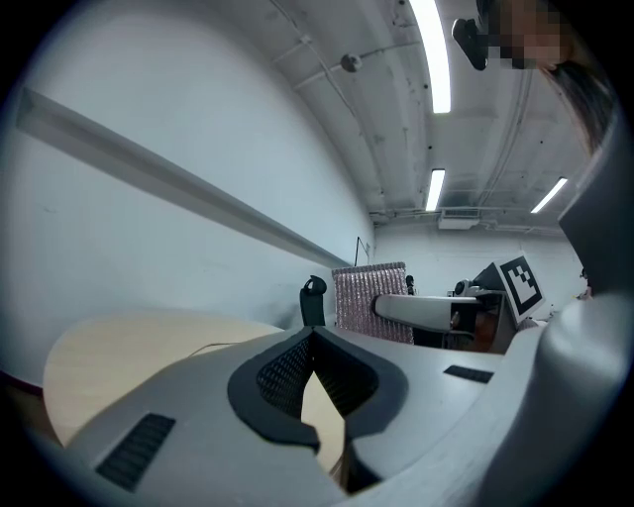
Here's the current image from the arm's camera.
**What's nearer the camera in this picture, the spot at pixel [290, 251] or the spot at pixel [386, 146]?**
It's the spot at pixel [290, 251].

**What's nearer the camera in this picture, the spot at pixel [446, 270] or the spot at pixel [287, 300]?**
It's the spot at pixel [287, 300].

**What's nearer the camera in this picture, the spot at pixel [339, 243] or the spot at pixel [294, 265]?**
It's the spot at pixel [294, 265].

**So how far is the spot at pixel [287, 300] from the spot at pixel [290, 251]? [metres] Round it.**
About 0.5 meters apart.

